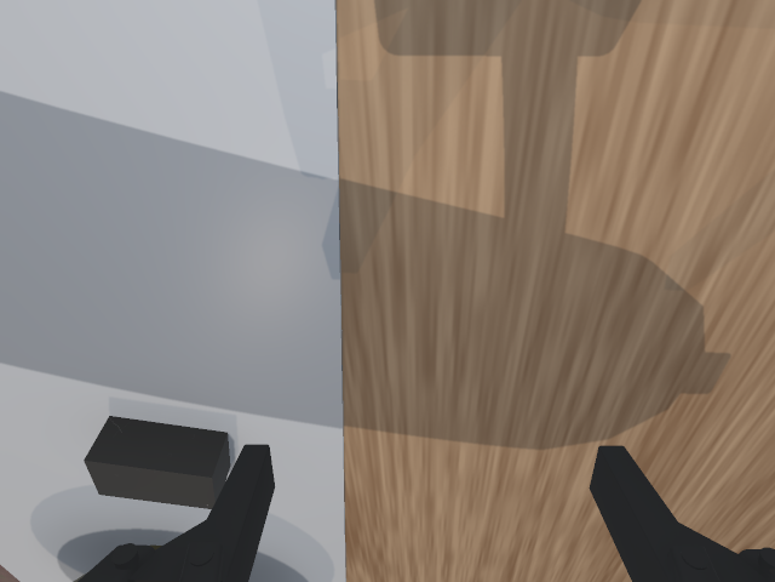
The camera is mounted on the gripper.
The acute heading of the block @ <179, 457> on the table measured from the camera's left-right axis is 9°.
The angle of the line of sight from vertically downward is 41°.
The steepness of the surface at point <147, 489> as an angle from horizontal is 0°.
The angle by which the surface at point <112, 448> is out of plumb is 0°.
